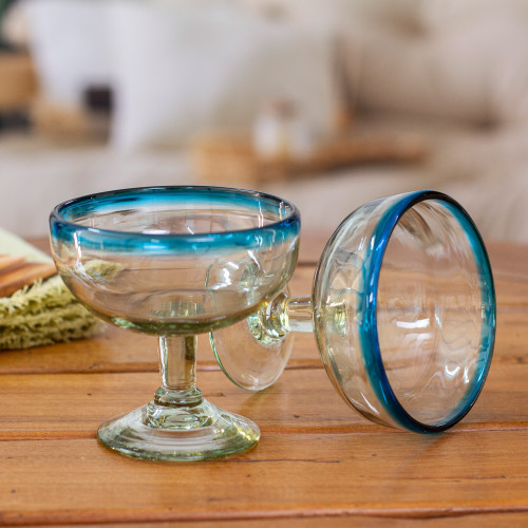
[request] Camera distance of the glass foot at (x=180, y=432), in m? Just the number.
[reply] 0.580
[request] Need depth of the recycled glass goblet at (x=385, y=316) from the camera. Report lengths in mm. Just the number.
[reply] 613
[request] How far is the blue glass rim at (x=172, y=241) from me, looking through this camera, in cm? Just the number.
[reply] 52.3
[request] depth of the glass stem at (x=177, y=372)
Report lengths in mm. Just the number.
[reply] 592
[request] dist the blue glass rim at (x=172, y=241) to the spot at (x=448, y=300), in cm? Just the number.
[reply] 16.5
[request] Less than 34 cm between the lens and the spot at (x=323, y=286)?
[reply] No.
